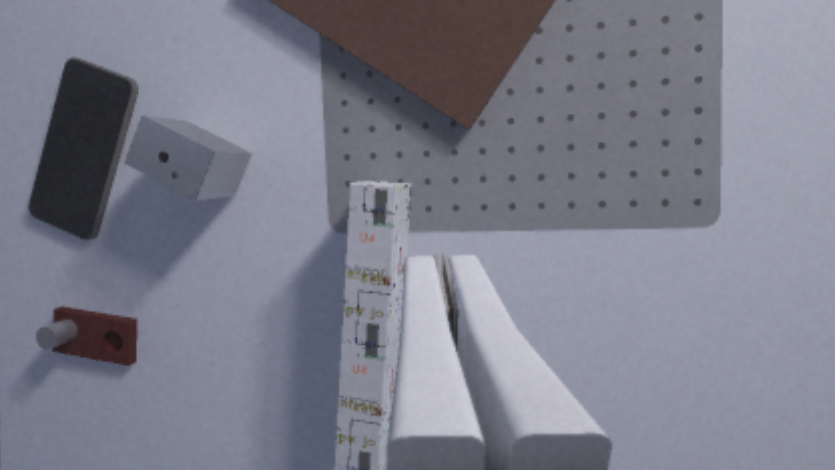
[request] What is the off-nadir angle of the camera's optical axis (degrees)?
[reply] 11
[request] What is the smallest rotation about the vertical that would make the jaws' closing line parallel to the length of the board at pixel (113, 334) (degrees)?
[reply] 7
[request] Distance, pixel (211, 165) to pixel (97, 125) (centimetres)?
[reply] 14.2
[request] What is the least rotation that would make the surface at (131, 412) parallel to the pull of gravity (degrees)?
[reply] 90
